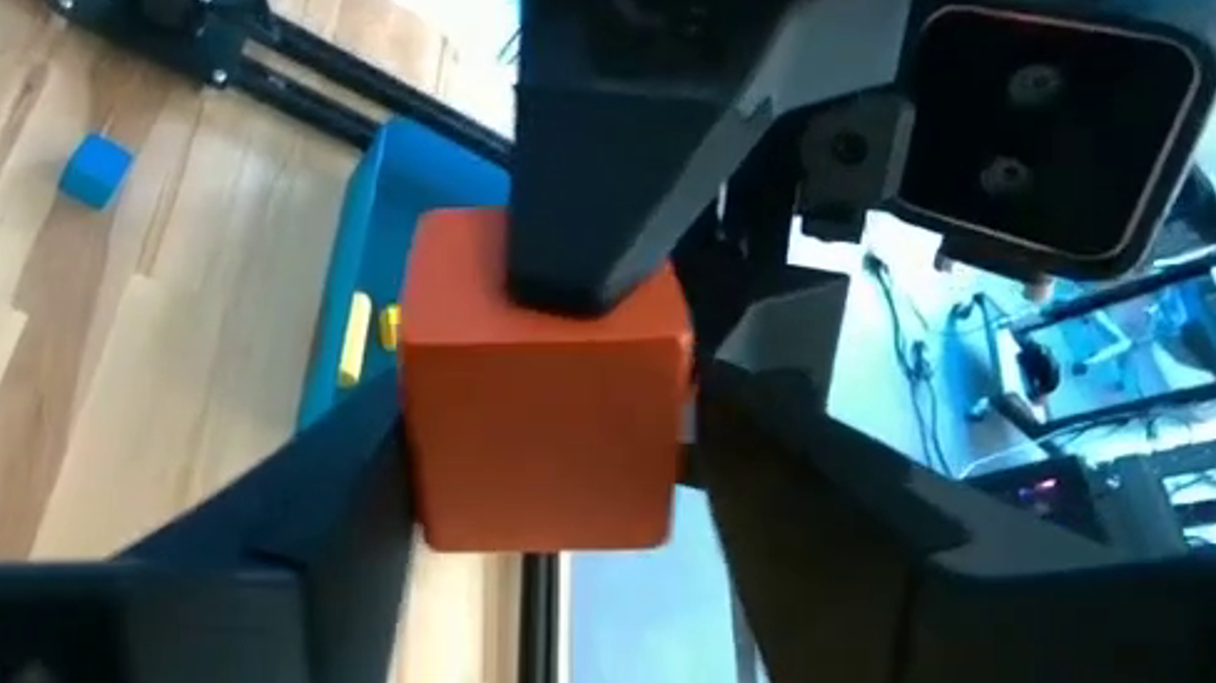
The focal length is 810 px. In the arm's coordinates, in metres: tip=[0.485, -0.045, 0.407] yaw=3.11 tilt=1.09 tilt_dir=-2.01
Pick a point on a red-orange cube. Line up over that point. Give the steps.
Red-orange cube: at (544, 395)
Where the gripper would land: (2, 677)
Error right in the picture ≈ -0.017 m, after correcting for the viewing angle (in raw pixels, the point is right of the landing spot)
Error up in the picture ≈ -0.010 m, after correcting for the viewing angle (in raw pixels, the point is above the landing spot)
Picture right, in the arm's axes = (cos(yaw), sin(yaw)) = (cos(3.11), sin(3.11)) = (-1.000, 0.032)
Picture up, in the arm's axes = (-sin(yaw), cos(yaw)) = (-0.032, -1.000)
Move = error right × picture right + error up × picture up = -0.017 × (-1.000, 0.032) + (-0.010) × (-0.032, -1.000) = (0.017, 0.009) m
Target = tip + move = (0.485, -0.045) + (0.017, 0.009) = (0.502, -0.036) m
Length of the move = √(0.017² + 0.009²) = 0.019 m
Lined up before moving (within 0.02 m)? 0.019 < 0.02, so yes
